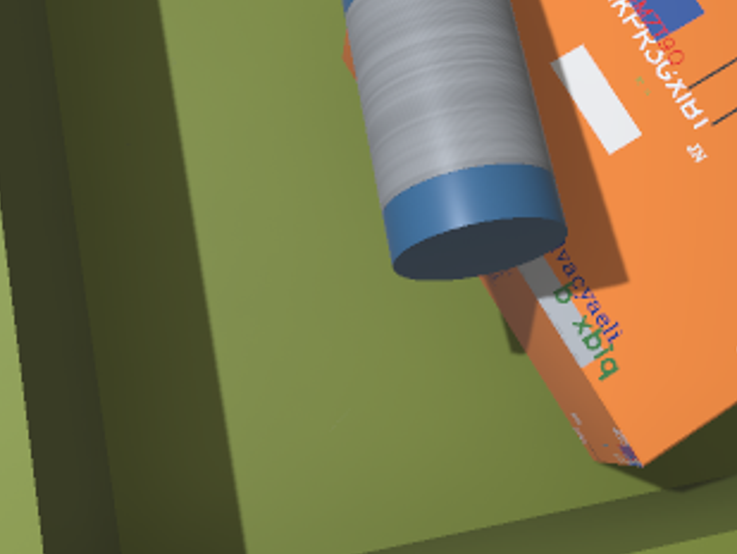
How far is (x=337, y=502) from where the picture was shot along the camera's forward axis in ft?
1.322

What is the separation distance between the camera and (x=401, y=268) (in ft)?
1.044

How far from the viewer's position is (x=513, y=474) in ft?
1.338

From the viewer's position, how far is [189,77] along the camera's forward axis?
0.418m

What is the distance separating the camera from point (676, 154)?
364 mm

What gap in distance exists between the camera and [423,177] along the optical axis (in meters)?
0.300

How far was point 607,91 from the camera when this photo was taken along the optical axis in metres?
0.365
